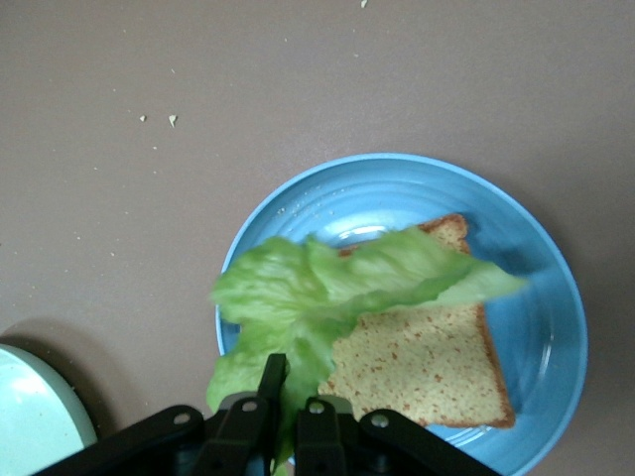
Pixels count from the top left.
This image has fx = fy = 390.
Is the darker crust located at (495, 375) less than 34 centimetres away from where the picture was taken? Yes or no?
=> yes
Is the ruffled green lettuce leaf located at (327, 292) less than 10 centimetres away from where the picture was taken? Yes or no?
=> no
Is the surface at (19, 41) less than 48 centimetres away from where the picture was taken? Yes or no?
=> yes
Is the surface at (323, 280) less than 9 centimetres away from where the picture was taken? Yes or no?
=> no
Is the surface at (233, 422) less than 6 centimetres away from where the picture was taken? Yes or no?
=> no
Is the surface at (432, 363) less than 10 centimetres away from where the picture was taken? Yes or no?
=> no
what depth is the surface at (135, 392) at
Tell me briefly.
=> Roughly 31.2 centimetres from the viewpoint.
